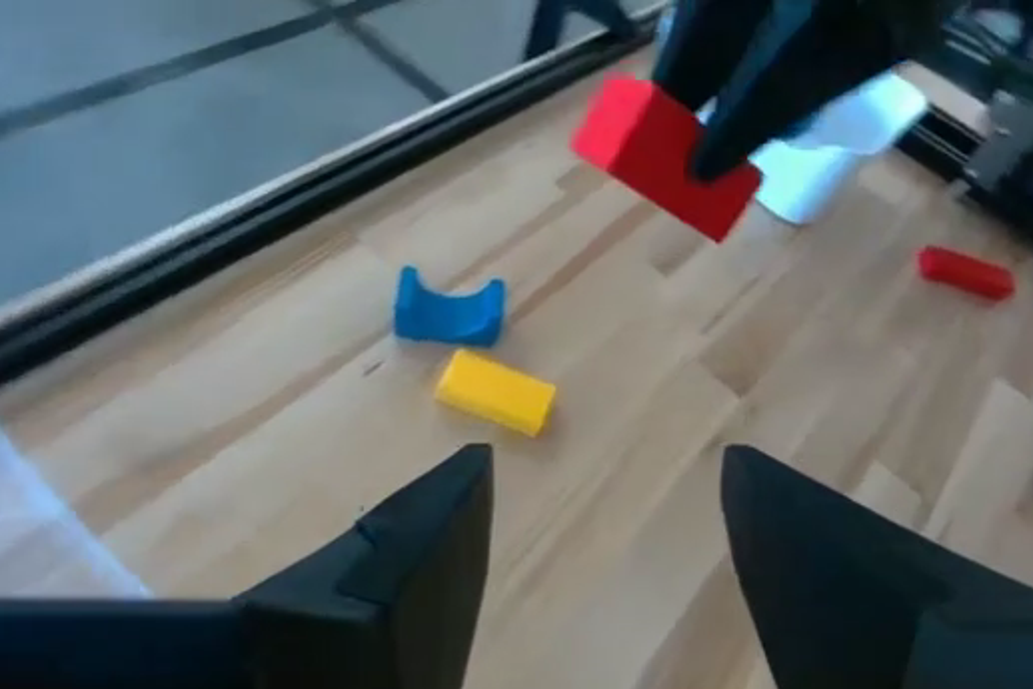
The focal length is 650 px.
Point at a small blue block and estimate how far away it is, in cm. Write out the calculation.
Position in the image: (438, 318)
Opposite edges: (395, 300), (502, 317)
Size in pixels = sqrt((502 - 395)^2 + (317 - 300)^2) = 108 px
Real size ≈ 6.1 cm
Distance from the camera = focal length * real size / size in pixels = 650 * 6.1 / 108 = 36.7 cm
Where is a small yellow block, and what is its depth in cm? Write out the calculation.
Position in the image: (496, 392)
Opposite edges: (445, 372), (546, 414)
Size in pixels = sqrt((546 - 445)^2 + (414 - 372)^2) = 109 px
Real size ≈ 6.1 cm
Distance from the camera = focal length * real size / size in pixels = 650 * 6.1 / 109 = 36.4 cm
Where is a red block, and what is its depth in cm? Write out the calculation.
Position in the image: (638, 132)
Opposite edges: (591, 104), (746, 203)
Size in pixels = sqrt((746 - 591)^2 + (203 - 104)^2) = 184 px
Real size ≈ 6.2 cm
Distance from the camera = focal length * real size / size in pixels = 650 * 6.2 / 184 = 21.9 cm
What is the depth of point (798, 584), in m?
0.081
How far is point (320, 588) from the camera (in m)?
0.061
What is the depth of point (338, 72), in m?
1.884
